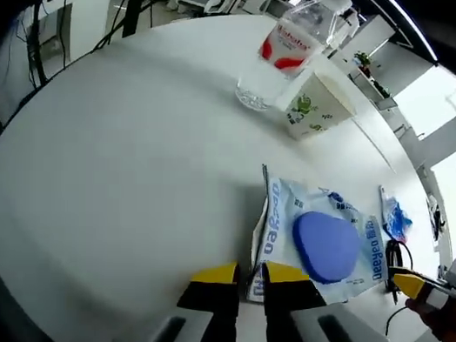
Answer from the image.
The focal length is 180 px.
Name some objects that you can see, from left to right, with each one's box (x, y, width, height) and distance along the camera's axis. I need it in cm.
1. white paper cup: [285, 72, 70, 67], 17.7 cm
2. green potted plant: [354, 51, 18, 26], 244.6 cm
3. blue plastic packet: [379, 186, 33, 57], 31.5 cm
4. black cable: [383, 225, 30, 79], 26.0 cm

